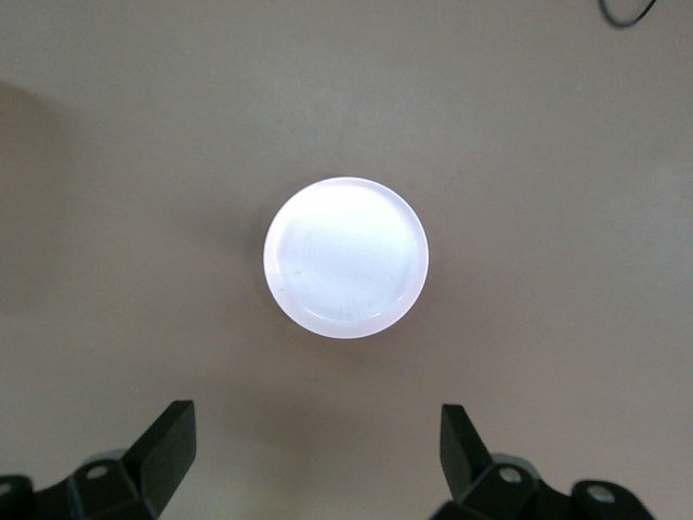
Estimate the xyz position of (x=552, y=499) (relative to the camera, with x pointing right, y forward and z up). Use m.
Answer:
(0.050, 0.102, -0.059)

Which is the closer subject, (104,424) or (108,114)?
(108,114)

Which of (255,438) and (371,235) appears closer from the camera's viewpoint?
(371,235)

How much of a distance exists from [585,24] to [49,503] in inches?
22.28

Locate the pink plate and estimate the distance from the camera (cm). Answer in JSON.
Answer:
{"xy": [347, 257], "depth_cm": 48.5}

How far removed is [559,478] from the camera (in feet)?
1.823

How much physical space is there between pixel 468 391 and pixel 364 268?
209 mm

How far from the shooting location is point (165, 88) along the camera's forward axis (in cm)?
44.5

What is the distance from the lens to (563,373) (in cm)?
52.6

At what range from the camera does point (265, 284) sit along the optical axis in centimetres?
49.3

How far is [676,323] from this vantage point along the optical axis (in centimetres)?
51.6

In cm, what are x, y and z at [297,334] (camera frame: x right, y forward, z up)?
(-6.3, 50.7, -8.7)

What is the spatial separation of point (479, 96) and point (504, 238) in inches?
6.36

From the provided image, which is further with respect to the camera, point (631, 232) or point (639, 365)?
point (639, 365)

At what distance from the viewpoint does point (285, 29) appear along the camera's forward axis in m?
0.437

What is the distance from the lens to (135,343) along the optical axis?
50.3 cm

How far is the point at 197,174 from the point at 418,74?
26.6 cm

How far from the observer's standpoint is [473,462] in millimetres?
114
